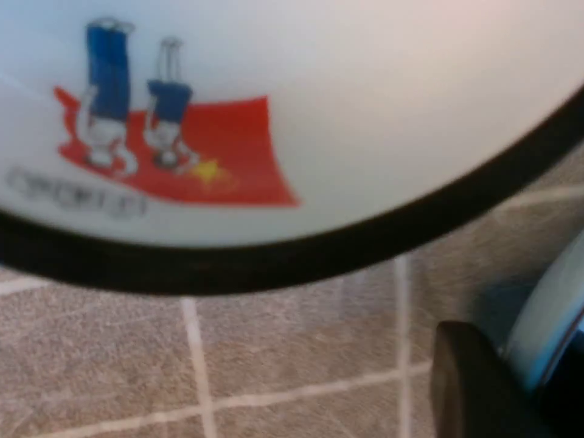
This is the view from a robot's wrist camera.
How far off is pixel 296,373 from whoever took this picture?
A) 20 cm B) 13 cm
B) 13 cm
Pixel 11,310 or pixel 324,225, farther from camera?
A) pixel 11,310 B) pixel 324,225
A) pixel 11,310
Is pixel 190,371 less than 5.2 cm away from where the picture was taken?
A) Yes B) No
B) No
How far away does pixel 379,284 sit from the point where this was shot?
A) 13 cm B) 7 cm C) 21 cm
A) 13 cm
